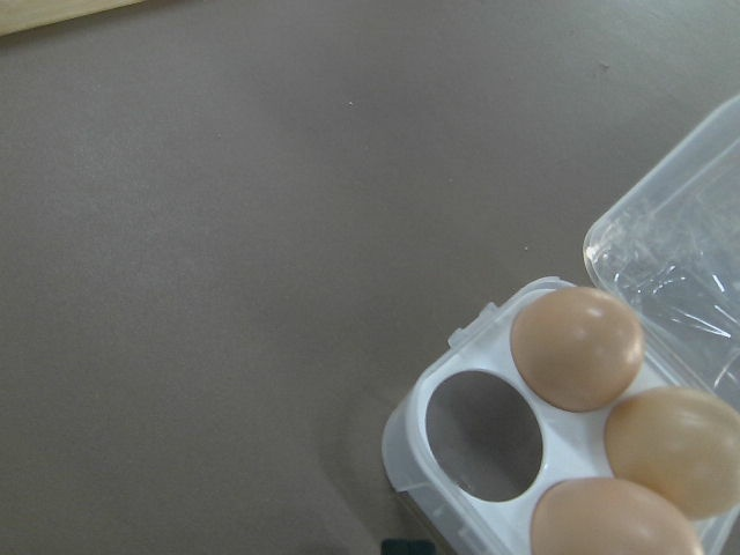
(1) What's the distance to the spot at pixel (x=27, y=389) from the camera position?
Solution: 168 millimeters.
(2) Work out how far the spot at pixel (x=547, y=330) is from the camera's viewpoint.
Solution: 176 millimeters.
(3) Distance, the spot at pixel (x=253, y=175) to the spot at pixel (x=680, y=391)?
Solution: 186 millimeters.
(4) Does the camera see the spot at pixel (x=253, y=175) at a greater distance than the spot at pixel (x=353, y=362)?
Solution: Yes.
